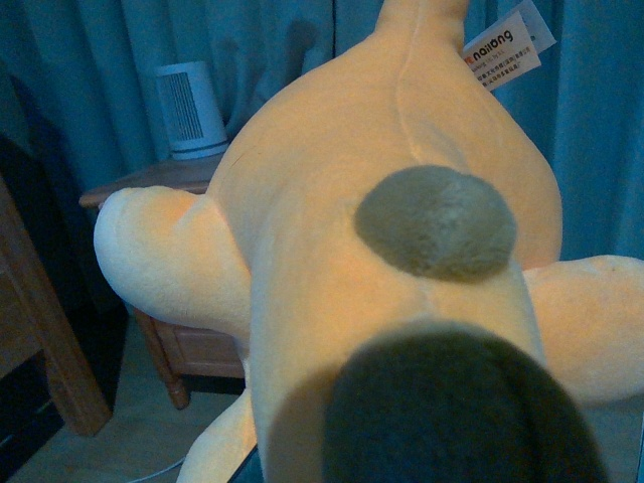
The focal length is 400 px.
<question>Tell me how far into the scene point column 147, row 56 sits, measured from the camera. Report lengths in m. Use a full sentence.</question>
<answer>Looking through the camera, point column 147, row 56 is about 0.861 m away.</answer>
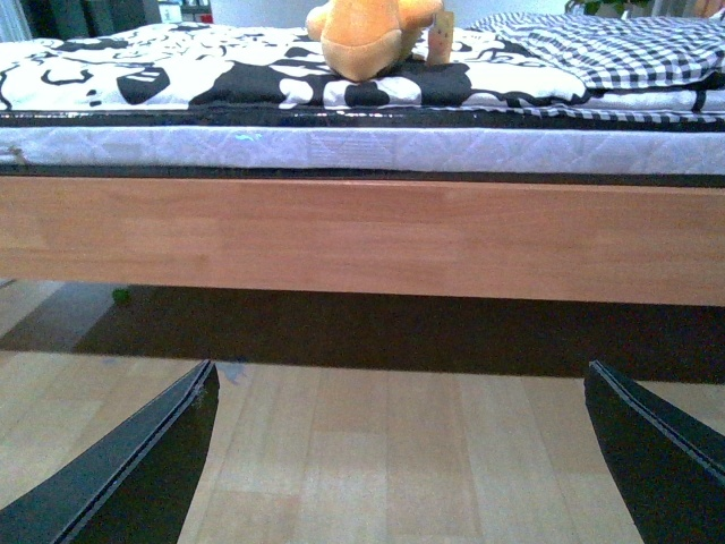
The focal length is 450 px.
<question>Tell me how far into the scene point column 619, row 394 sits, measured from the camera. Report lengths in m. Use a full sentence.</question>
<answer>Looking through the camera, point column 619, row 394 is about 0.088 m away.</answer>
